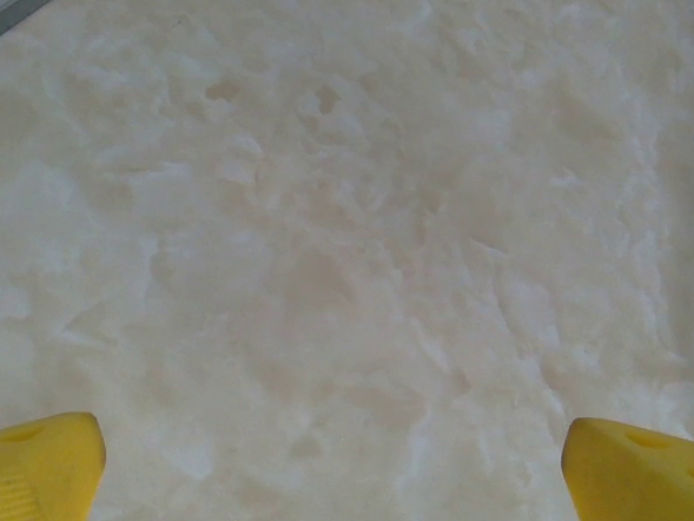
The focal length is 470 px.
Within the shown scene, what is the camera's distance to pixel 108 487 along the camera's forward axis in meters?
0.168

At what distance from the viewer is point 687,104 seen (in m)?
0.295

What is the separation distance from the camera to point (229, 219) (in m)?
0.198

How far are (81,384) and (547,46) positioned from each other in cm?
29.0

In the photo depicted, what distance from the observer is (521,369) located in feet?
0.754

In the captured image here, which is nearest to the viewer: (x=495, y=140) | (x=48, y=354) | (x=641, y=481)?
(x=641, y=481)

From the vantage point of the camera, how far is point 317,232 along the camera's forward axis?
0.209 metres

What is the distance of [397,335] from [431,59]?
14.3cm

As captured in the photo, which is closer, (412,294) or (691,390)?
(412,294)

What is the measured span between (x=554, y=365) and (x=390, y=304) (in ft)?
0.307

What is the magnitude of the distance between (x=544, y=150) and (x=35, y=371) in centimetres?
26.1

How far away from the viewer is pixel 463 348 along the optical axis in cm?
22.2

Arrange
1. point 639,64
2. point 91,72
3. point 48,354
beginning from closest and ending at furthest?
1. point 48,354
2. point 91,72
3. point 639,64

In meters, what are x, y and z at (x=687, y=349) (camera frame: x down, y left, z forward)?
(0.050, -0.192, 0.265)

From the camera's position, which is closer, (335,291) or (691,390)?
(335,291)

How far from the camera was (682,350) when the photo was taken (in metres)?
0.263

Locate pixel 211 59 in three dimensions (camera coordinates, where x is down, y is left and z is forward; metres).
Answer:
(-0.090, 0.061, 0.207)

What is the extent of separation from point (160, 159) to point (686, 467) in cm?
19.3

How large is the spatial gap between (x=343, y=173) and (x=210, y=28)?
89 mm

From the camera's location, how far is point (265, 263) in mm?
200

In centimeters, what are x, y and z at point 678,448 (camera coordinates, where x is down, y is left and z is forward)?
(3.1, -5.5, 7.8)

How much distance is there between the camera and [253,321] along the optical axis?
0.637 feet

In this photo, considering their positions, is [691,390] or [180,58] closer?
[180,58]
